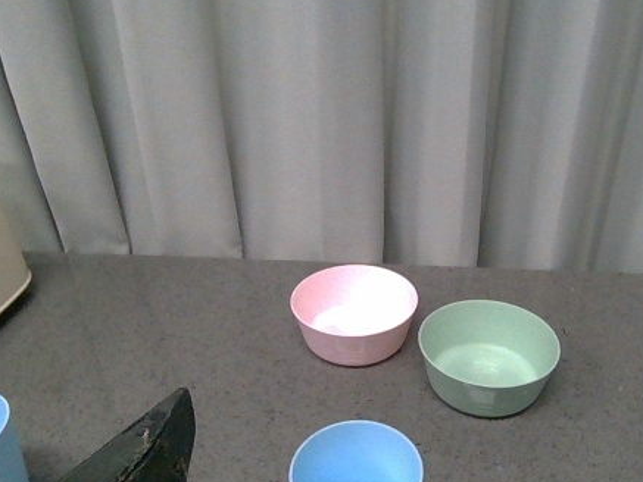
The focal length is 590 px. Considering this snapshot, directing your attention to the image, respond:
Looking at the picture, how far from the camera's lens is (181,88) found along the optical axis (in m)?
0.61

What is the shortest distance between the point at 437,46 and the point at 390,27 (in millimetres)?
55

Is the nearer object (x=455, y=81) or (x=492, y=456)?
(x=492, y=456)

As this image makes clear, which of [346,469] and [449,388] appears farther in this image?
[449,388]

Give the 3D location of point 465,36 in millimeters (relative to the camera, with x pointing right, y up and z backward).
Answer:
(139, 197, -563)

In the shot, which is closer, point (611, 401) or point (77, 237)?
point (611, 401)

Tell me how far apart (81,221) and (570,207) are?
1.867 feet

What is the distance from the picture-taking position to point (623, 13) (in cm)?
56.2

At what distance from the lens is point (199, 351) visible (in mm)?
563

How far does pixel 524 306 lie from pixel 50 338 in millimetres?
483

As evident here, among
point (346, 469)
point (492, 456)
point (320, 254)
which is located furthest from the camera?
point (320, 254)

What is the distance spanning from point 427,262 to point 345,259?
0.329ft

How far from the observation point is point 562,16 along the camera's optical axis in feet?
1.85

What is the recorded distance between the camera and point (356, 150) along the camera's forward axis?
0.64 metres

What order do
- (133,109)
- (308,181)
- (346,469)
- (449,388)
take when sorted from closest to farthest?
(346,469) → (449,388) → (133,109) → (308,181)

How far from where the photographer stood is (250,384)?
517mm

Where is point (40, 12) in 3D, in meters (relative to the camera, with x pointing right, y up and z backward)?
(-0.264, 0.216, -0.590)

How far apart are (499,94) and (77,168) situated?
0.47 metres

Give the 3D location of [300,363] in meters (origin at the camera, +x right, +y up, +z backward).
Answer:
(-0.018, -0.113, -0.538)

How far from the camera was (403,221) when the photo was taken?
0.70m

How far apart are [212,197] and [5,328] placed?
25.0 centimetres

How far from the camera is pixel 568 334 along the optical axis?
0.55m

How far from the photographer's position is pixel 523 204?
2.205ft
